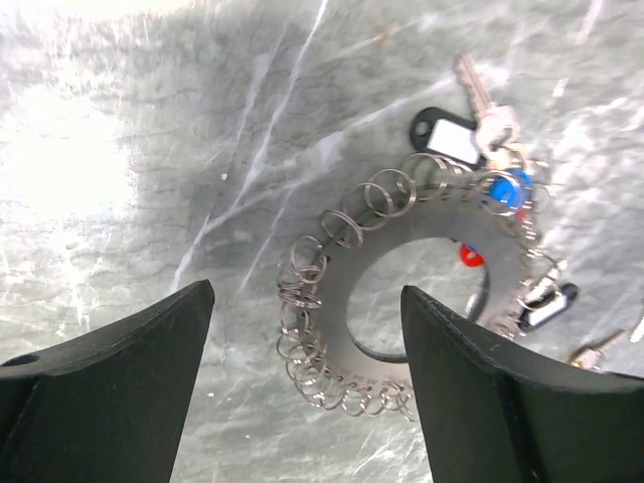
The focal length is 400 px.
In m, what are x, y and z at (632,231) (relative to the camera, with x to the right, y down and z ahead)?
(0.204, -0.008, 0.255)

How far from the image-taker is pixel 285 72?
0.157 metres

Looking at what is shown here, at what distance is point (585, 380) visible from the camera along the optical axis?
0.064 metres

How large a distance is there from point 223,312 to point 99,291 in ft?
0.188

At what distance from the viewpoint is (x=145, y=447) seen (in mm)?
96

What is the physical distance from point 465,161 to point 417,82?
0.049 metres

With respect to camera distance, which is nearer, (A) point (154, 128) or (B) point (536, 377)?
(B) point (536, 377)

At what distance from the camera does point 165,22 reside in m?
0.139

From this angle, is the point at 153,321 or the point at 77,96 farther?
the point at 77,96

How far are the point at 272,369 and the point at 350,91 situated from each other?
15.3cm

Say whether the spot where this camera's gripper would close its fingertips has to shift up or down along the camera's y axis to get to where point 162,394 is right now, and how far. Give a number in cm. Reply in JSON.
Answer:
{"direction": "down", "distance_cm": 2.3}

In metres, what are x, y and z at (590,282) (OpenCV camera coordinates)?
(0.184, 0.026, 0.266)

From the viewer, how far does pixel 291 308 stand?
20.9cm

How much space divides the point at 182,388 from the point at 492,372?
3.61 inches

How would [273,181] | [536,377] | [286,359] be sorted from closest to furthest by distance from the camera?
[536,377]
[273,181]
[286,359]

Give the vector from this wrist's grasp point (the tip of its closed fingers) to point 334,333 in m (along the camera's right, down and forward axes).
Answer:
(0.014, 0.033, 0.074)

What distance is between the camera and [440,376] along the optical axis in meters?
0.102

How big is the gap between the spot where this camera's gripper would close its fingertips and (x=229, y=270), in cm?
5.5

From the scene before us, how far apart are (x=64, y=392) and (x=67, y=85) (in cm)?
12.0

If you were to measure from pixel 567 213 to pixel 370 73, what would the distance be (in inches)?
5.97

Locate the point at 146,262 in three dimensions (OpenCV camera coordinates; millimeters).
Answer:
(-78, 8, 176)

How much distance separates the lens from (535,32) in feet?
0.584

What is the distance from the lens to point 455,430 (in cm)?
9.0

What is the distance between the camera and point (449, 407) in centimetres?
9.4

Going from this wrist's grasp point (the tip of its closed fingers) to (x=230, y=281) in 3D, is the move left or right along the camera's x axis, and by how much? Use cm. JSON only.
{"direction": "left", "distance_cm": 3.8}

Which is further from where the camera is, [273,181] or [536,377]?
[273,181]

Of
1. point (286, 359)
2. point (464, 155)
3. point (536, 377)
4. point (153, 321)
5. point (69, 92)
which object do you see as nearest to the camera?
point (536, 377)
